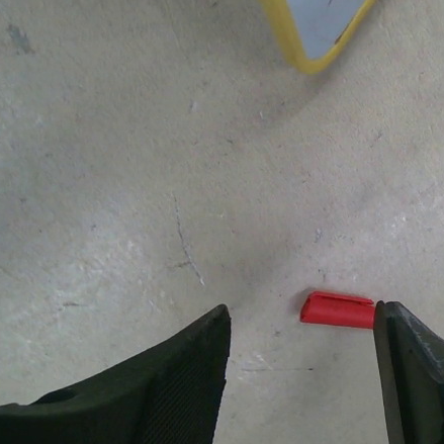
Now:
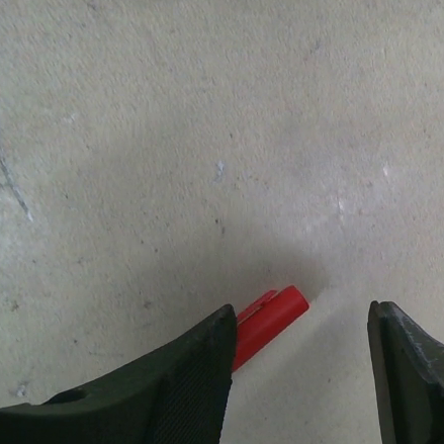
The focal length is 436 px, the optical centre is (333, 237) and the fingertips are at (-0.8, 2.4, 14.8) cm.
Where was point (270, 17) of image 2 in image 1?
[344, 122]
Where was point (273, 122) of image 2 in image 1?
[353, 195]
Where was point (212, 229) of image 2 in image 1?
[317, 276]
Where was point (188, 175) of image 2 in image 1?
[297, 241]
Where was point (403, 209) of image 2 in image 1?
out of view
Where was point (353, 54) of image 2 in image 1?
[407, 135]
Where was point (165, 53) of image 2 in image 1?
[276, 161]
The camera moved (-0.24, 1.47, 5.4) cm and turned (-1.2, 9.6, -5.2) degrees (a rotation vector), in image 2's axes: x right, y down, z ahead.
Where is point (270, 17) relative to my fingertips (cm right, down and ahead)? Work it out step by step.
In image 1: (344, 122)
Lens distortion: small
Without the rotation = (344, 122) rotated by (1.2, -9.6, 5.2) degrees = (281, 109)
Parallax in y = 109 - 17 = 92 px
Pixels from centre = 109 - 237 = -128 px
Depth = (focal length * move down - pixels from centre * move ahead) / parallax = (436 * 1.47 - (-128) * 5.4) / 92 = (640.92 - (-691.2)) / 92 = 1332.12 / 92 = 14.5 cm
Right of the camera = (x - centre x) * depth / focal length = (270 - 333) * 14.5 / 436 = -2.1 cm
Down from the camera = (y - centre y) * depth / focal length = (17 - 237) * 14.5 / 436 = -7.3 cm
From the fingertips = (right, down, depth) - fingertips = (-2.1, -7.3, 14.5) - (-0.8, 2.4, 14.8) = (-1.3, -9.7, -0.3) cm
Would closing now pinch that exact spot? no
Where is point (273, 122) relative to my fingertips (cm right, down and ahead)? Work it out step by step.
In image 1: (353, 195)
Lens distortion: small
Without the rotation = (353, 195) rotated by (1.2, -9.6, 5.2) degrees = (284, 184)
Parallax in y = 184 - 122 = 62 px
Pixels from centre = 184 - 237 = -53 px
Depth = (focal length * move down - pixels from centre * move ahead) / parallax = (436 * 1.47 - (-53) * 5.4) / 62 = (640.92 - (-286.2)) / 62 = 927.12 / 62 = 15.0 cm
Right of the camera = (x - centre x) * depth / focal length = (273 - 333) * 15.0 / 436 = -2.1 cm
Down from the camera = (y - centre y) * depth / focal length = (122 - 237) * 15.0 / 436 = -4.0 cm
From the fingertips = (right, down, depth) - fingertips = (-2.1, -4.0, 15.0) - (-0.8, 2.4, 14.8) = (-1.3, -6.4, 0.2) cm
Would closing now pinch that exact spot? no
